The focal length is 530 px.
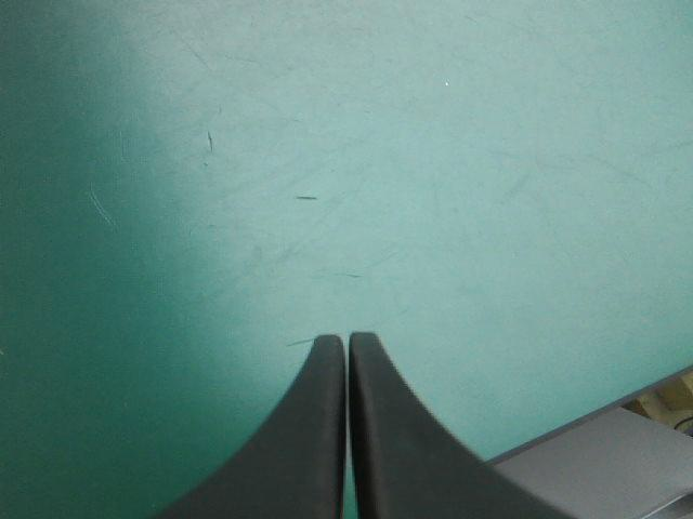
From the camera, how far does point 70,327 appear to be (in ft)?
0.693

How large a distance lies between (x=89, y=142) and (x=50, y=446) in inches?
4.83

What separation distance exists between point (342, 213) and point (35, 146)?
13.3cm

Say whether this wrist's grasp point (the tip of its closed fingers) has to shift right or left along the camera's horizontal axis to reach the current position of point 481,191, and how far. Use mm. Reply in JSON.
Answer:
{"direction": "right", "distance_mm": 66}

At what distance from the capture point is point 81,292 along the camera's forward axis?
0.709ft

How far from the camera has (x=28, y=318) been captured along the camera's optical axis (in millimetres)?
210

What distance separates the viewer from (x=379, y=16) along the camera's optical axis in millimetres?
270

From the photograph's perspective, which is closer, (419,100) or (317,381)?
(317,381)

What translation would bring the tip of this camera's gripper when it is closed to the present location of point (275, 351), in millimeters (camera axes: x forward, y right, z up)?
(104, -29, -18)

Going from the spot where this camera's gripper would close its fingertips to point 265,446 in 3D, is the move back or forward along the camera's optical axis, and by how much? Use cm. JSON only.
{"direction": "back", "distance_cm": 4.5}

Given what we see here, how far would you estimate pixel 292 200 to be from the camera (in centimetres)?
23.9

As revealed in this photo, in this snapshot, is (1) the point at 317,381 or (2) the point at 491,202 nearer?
(1) the point at 317,381

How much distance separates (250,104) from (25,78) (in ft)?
0.319

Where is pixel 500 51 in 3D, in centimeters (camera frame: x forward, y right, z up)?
(28.4, 8.4, 9.6)

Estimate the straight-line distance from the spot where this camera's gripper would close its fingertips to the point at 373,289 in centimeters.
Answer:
11.5

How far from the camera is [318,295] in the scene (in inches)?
9.02

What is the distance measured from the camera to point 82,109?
236mm

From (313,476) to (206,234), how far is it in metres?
0.174

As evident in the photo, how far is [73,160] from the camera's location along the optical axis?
0.229 meters

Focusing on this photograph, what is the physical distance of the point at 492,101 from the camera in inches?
10.84

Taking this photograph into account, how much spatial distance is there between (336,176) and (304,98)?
0.132 ft

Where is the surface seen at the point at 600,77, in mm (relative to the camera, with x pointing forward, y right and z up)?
(290, 138, 84)

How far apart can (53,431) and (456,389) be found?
16.2 centimetres

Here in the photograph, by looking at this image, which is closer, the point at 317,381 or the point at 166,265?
the point at 317,381

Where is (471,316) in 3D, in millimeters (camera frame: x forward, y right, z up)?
(246, 59, -38)
